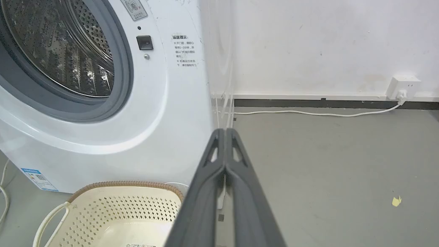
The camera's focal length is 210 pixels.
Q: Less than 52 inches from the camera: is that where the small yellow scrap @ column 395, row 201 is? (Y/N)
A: Y
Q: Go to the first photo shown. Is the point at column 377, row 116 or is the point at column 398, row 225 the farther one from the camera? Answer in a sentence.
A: Between the point at column 377, row 116 and the point at column 398, row 225, the object deeper in the scene is the point at column 377, row 116.
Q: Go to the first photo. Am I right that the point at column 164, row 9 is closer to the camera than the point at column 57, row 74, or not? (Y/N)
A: Y
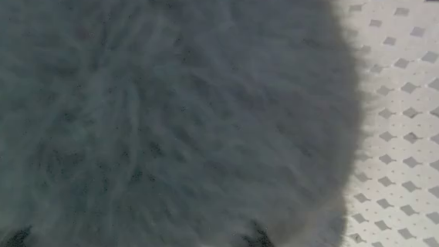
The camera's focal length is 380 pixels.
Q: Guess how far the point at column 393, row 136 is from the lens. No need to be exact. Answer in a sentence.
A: Relative to the camera, the point at column 393, row 136 sits at a depth of 10 inches.
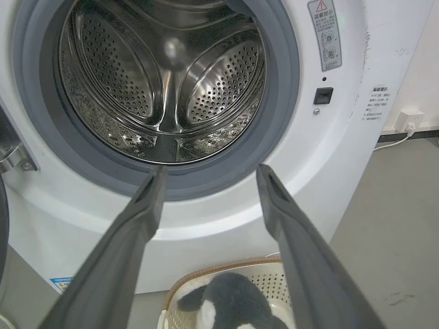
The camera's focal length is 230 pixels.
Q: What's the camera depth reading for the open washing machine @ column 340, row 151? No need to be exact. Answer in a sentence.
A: From the lens, the open washing machine @ column 340, row 151 is about 13 inches away.
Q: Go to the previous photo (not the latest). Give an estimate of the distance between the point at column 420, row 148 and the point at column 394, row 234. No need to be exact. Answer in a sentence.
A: The direct distance between the point at column 420, row 148 and the point at column 394, row 234 works out to 2 inches.
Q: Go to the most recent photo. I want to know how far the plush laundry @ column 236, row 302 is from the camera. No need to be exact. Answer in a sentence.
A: The plush laundry @ column 236, row 302 lies at roughly 14 inches from the camera.
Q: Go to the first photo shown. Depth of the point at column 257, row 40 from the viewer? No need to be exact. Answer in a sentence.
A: Seen from the camera, the point at column 257, row 40 lies at a depth of 31 inches.
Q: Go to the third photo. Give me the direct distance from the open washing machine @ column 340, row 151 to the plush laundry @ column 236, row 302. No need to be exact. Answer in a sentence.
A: The Euclidean distance from the open washing machine @ column 340, row 151 to the plush laundry @ column 236, row 302 measures 11 inches.
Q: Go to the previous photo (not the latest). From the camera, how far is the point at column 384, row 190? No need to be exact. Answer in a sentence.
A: The distance from the camera to the point at column 384, row 190 is 10 inches.
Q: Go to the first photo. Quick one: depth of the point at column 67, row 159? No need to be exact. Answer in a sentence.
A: The z-distance from the camera to the point at column 67, row 159 is 20 inches.
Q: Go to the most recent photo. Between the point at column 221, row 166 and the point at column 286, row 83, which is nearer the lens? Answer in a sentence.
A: When the point at column 286, row 83 and the point at column 221, row 166 are compared by distance to the camera, the closer is the point at column 286, row 83.
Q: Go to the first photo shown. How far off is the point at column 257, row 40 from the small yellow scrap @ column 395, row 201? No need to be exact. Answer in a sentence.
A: The vector from the small yellow scrap @ column 395, row 201 to the point at column 257, row 40 has a length of 27 inches.
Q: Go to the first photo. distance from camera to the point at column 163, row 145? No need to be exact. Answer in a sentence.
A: In camera coordinates, the point at column 163, row 145 has a depth of 17 inches.
